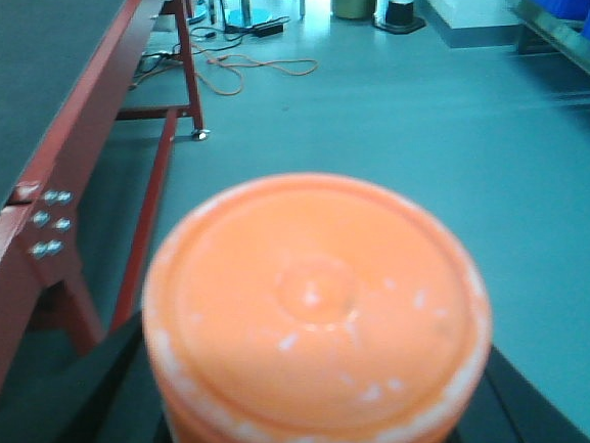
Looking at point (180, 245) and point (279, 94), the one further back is point (279, 94).
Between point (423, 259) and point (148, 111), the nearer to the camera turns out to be point (423, 259).
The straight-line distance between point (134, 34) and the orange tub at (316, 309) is 116.1 cm.
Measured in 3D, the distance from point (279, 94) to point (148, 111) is 61.9 cm.
